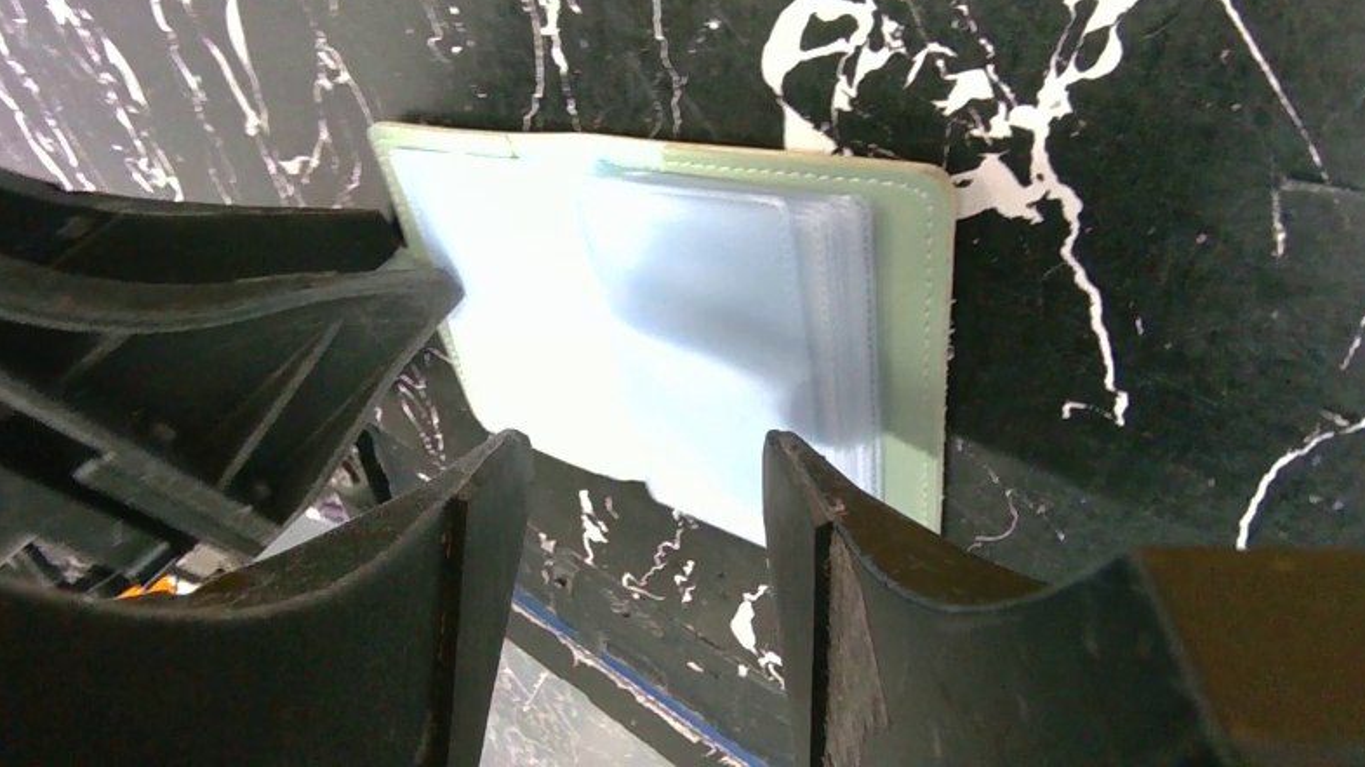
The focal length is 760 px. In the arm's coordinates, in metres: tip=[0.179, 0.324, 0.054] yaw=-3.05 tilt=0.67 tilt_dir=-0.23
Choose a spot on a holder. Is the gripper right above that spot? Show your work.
Holder: at (692, 315)
Spot straight below the gripper: (728, 365)
Offset right in the picture ≈ -0.010 m
Offset up in the picture ≈ 0.010 m
Picture right, in the arm's axes = (cos(yaw), sin(yaw)) = (cos(-3.05), sin(-3.05)) = (-0.996, -0.091)
Picture up, in the arm's axes = (-sin(yaw), cos(yaw)) = (0.091, -0.996)
Move = offset right * picture right + offset up * picture up = -0.010 * (-0.996, -0.091) + 0.010 * (0.091, -0.996) = (0.011, -0.009) m
Target = tip + move = (0.179, 0.324) + (0.011, -0.009) = (0.190, 0.315) m
Length of the move = sqrt(0.011^2 + (-0.009)^2) = 0.014 m
Lined up (within 0.02 m)? 0.014 < 0.02, so yes
